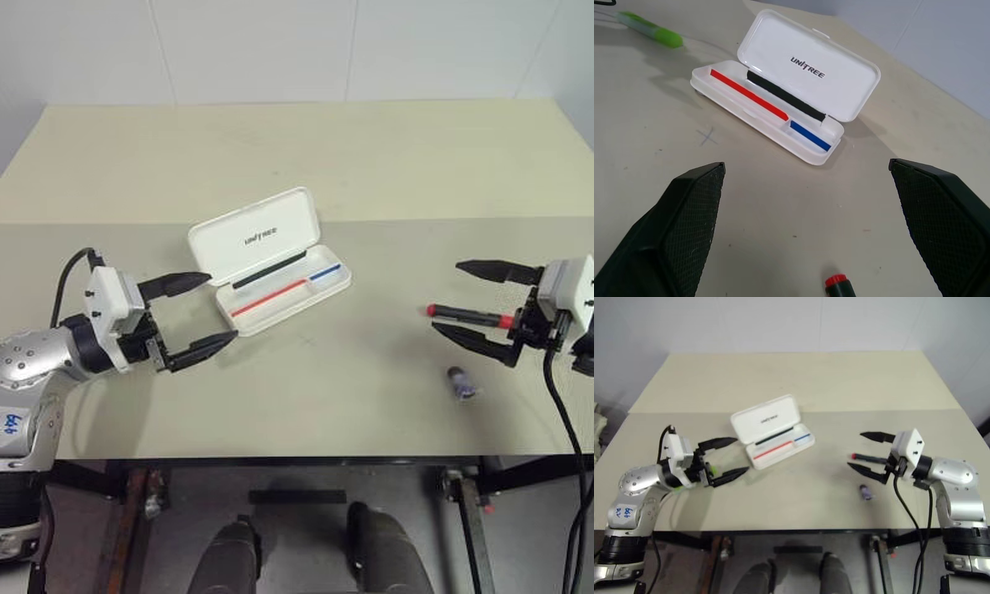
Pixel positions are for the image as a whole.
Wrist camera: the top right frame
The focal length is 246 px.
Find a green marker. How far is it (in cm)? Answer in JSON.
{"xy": [651, 28], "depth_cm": 34.6}
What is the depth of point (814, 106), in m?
0.297
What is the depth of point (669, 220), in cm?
6.0
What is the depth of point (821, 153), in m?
0.277
